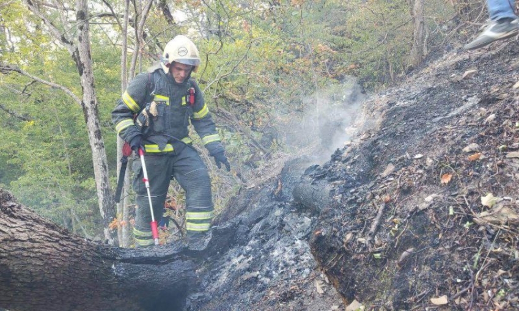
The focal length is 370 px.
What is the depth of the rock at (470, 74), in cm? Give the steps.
Edge pixels: (461, 77), (476, 69)
Actual span: about 20.0 cm
Span in pixels = sqrt((476 - 461)^2 + (77 - 69)^2) = 17 px
Depth = focal length * actual span / span in pixels = 370 * 20.0 / 17 = 435.3 cm
